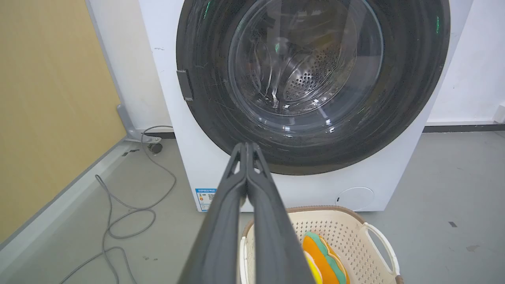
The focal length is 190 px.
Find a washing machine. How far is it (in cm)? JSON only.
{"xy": [305, 77], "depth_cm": 45.3}
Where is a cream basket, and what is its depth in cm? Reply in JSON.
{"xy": [332, 221], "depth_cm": 50.5}
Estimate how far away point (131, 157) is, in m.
1.04
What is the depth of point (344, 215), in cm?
48.7
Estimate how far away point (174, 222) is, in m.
0.67
